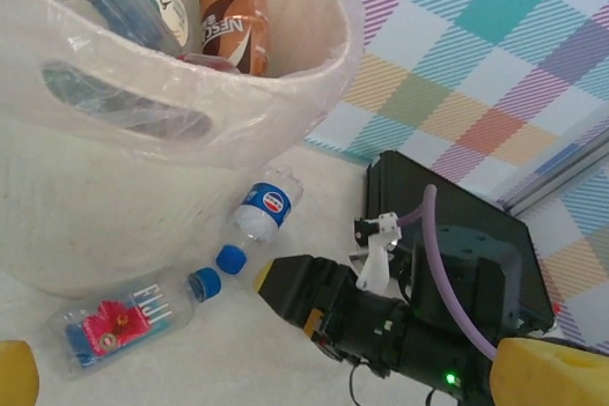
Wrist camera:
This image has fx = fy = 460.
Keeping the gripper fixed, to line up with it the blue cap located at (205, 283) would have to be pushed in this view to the right.
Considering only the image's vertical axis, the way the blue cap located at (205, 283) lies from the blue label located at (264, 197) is down.
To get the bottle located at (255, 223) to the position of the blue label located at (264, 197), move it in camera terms 1.1 centimetres right, 3.0 centimetres up and 2.1 centimetres forward.
